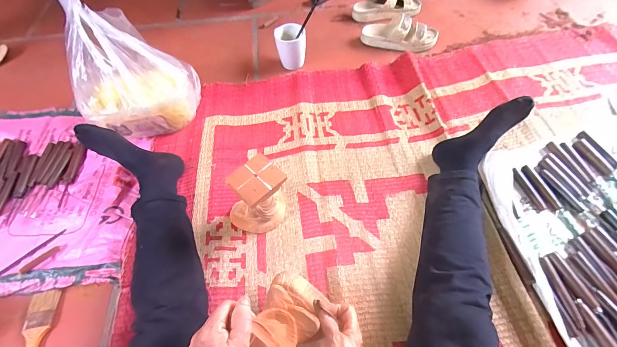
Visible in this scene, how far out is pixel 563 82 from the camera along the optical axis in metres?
0.818

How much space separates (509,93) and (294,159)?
0.585m

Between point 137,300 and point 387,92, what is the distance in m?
0.719

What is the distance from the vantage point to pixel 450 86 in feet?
2.723

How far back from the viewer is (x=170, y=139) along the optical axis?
76.4cm

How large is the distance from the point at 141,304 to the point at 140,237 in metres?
0.129

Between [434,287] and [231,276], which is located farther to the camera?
[231,276]

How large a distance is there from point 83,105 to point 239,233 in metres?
0.451

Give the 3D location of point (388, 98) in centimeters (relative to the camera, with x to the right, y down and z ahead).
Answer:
(20.8, -19.6, 81.1)

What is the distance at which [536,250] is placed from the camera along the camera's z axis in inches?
22.87

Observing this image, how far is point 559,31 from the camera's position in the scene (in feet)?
3.028

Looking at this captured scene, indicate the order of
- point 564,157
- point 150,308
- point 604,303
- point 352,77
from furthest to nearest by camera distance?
point 352,77 > point 564,157 > point 604,303 > point 150,308

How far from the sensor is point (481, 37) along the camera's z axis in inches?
36.47

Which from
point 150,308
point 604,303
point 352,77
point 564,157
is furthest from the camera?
point 352,77

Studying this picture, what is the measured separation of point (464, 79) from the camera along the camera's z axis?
84.1 cm

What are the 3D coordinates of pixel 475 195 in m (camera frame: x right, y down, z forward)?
(0.322, 0.043, 0.597)

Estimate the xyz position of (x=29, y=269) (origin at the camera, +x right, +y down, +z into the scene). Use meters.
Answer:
(-0.524, 0.181, 0.582)

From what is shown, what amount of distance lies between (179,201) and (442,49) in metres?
0.830

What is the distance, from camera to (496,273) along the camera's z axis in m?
0.564

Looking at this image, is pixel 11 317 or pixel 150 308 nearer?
pixel 150 308

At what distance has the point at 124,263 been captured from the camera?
59.6 centimetres

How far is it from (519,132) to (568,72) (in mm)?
277

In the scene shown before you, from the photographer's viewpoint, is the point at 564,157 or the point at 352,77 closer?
the point at 564,157
